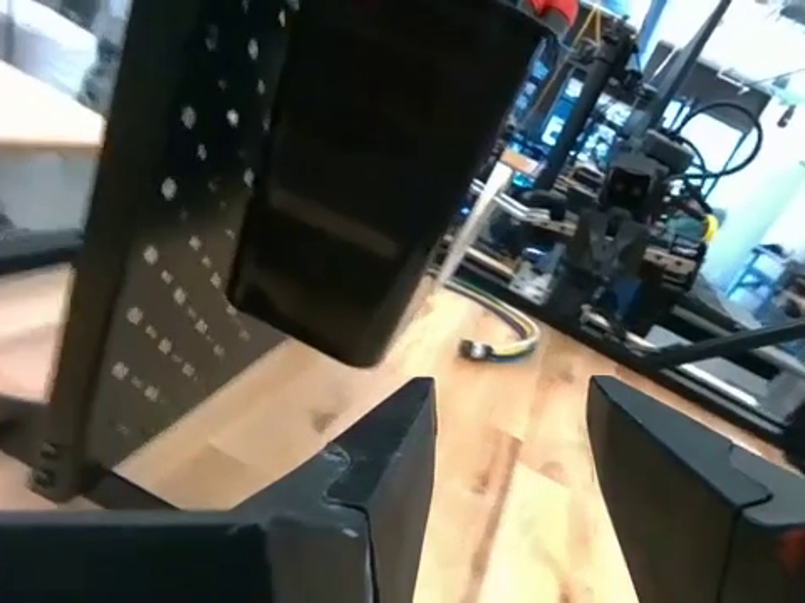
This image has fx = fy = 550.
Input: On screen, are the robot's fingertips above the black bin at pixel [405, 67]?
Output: No.
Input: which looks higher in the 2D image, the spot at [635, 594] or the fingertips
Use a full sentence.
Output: In the 2D image, the fingertips appear higher than the spot at [635, 594].
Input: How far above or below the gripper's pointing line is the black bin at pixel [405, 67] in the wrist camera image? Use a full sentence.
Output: In end-effector coordinates, the vertical delta from the gripper's pointing axis to the black bin at pixel [405, 67] is 6.8 cm up.
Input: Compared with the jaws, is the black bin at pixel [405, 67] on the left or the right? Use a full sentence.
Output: The black bin at pixel [405, 67] lies to the gripper's left.
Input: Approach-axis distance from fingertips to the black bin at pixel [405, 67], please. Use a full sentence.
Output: The approach-axis offset between the TCP and the black bin at pixel [405, 67] is 8.7 cm.
